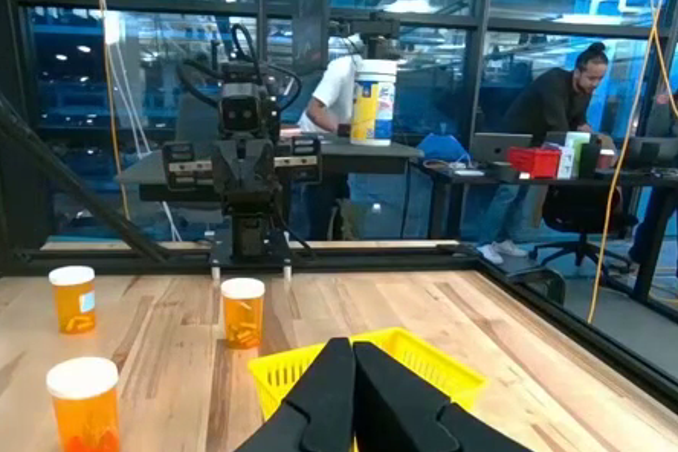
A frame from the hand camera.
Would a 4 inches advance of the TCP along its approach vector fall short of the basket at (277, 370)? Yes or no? yes
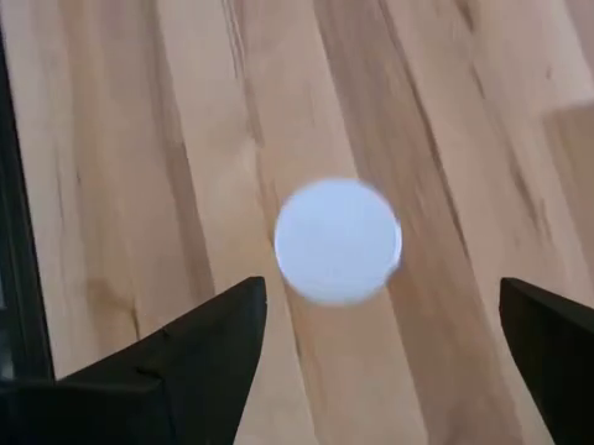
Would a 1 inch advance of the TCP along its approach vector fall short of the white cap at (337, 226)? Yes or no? yes
